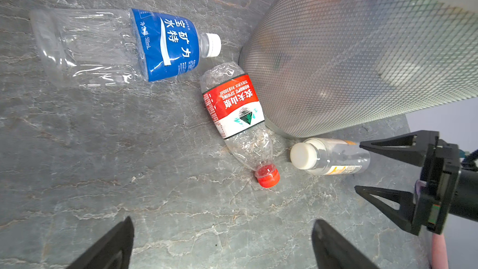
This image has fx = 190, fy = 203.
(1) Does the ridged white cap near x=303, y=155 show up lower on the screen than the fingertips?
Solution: no
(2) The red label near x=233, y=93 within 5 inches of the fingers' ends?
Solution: no
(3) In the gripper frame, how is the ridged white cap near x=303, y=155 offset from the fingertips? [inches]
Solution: 5 to the right / 3 down / 7 forward
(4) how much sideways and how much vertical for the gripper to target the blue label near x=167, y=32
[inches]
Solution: 2 to the left / 3 up
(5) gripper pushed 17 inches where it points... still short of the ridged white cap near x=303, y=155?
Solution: no
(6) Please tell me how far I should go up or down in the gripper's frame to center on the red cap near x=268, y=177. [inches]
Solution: 3 down
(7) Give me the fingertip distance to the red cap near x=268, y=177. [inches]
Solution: 7
